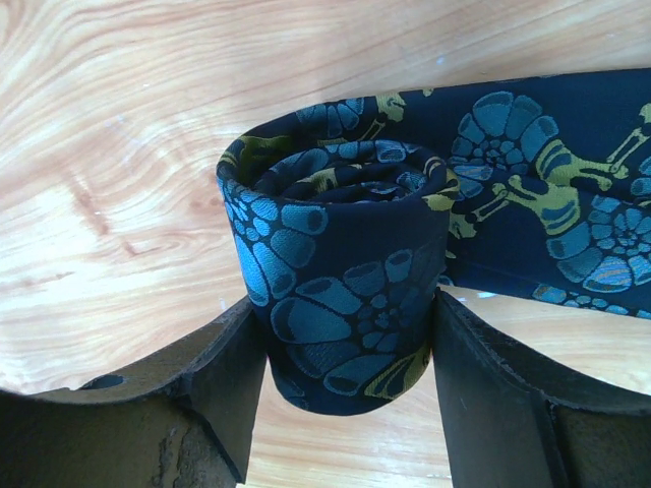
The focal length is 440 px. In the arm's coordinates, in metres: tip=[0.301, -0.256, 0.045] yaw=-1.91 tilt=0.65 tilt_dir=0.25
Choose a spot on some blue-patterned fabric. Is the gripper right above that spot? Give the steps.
Blue-patterned fabric: pixel (570, 190)
Going straight down, the gripper lands at: (350, 299)
Offset right in the picture ≈ 0.062 m
Offset up in the picture ≈ 0.040 m
Picture right, in the arm's axes = (cos(yaw), sin(yaw)) = (cos(-1.91), sin(-1.91)) = (-0.333, -0.943)
Picture up, in the arm's axes = (-sin(yaw), cos(yaw)) = (0.943, -0.333)
Move = offset right * picture right + offset up * picture up = 0.062 * (-0.333, -0.943) + 0.040 * (0.943, -0.333) = (0.017, -0.072) m
New position = tip + move = (0.301, -0.256) + (0.017, -0.072) = (0.318, -0.328) m
Distance to move = sqrt(0.017^2 + (-0.072)^2) = 0.074 m
Lined up (within 0.02 m)? 0.074 >= 0.02, so no
